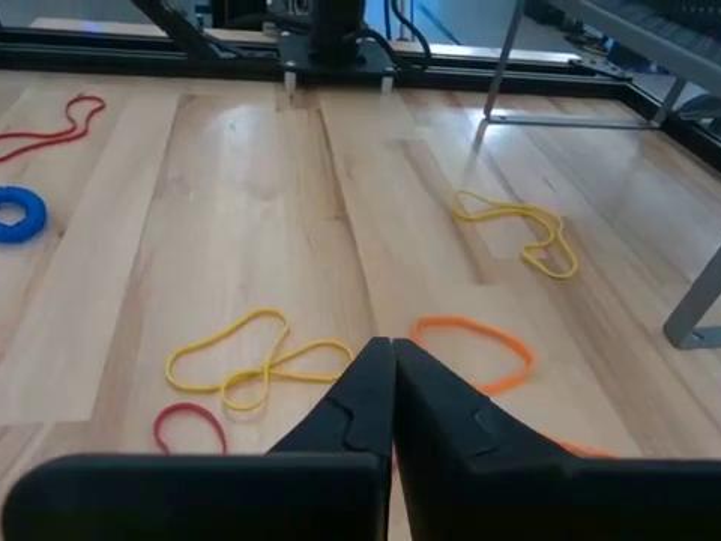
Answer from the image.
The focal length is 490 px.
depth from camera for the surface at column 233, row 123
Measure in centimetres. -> around 44.3 cm
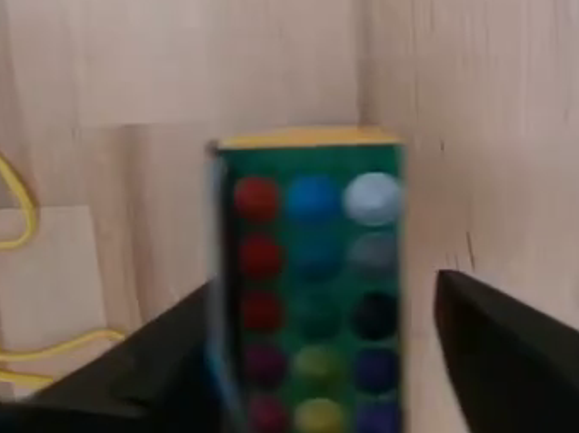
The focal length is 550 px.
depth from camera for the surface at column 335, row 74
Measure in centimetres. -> around 16.5 cm
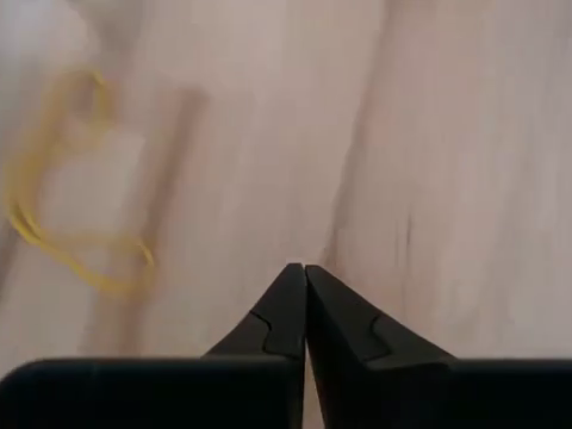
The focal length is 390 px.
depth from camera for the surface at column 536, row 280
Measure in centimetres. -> around 15.4 cm
